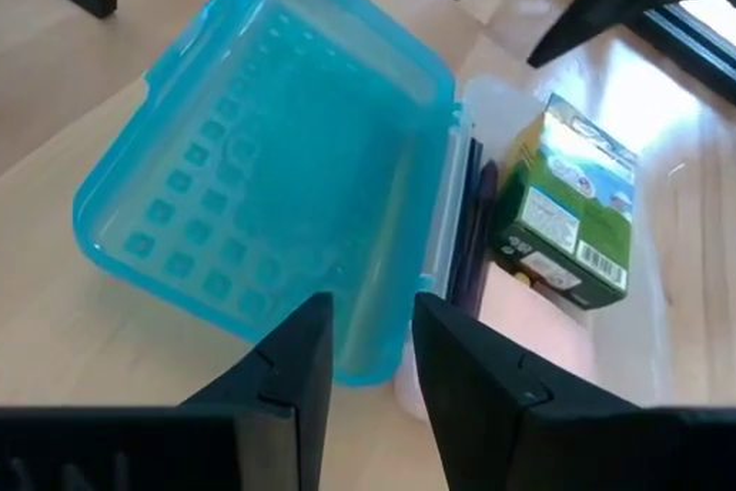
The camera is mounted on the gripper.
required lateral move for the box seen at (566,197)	Right.
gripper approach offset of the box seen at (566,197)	14.8 cm.
